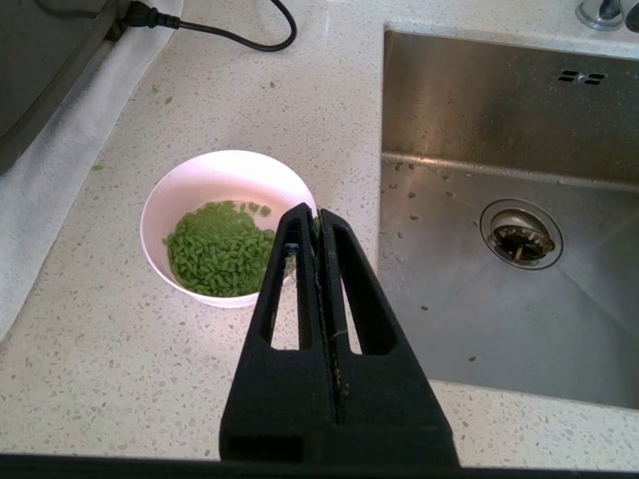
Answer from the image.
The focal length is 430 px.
What is the true 3D distance from the drain at <521, 233> to the bowl at <234, 175>? I need it in millimetres.
=> About 424 mm, straight-line.
Depth reading at the drain at <521, 233>? I need it in millimetres.
=> The drain at <521, 233> sits about 549 mm away.
Width of the drain at <521, 233> please. I need it in millimetres.
=> Looks like 104 mm.
What depth would a depth sensor at the camera report for the bowl at <234, 175>? I need it in millimetres.
=> That's 311 mm.
